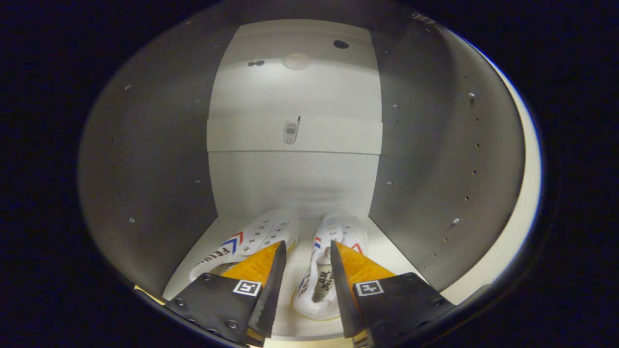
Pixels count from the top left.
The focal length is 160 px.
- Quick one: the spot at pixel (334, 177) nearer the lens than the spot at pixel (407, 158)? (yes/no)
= No.
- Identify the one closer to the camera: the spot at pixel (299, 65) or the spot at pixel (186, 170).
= spot at pixel (186, 170)
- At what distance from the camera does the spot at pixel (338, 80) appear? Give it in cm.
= 24.7
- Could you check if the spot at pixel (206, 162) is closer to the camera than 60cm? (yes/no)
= Yes.
